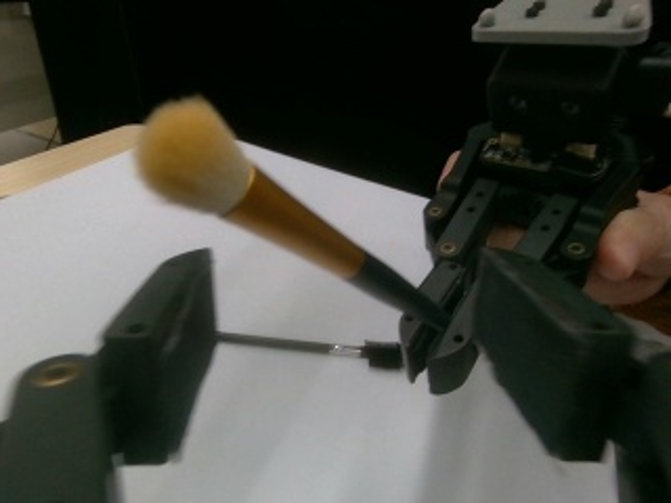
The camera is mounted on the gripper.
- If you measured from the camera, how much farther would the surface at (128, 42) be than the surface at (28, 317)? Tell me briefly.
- Just about 38.2 inches.
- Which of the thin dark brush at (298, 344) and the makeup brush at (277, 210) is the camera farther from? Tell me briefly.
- The thin dark brush is more distant.
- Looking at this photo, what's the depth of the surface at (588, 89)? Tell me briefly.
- About 6.5 inches.
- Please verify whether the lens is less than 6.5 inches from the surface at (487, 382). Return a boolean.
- false
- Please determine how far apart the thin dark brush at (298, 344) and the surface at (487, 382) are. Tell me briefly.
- Looks like 4.9 inches.
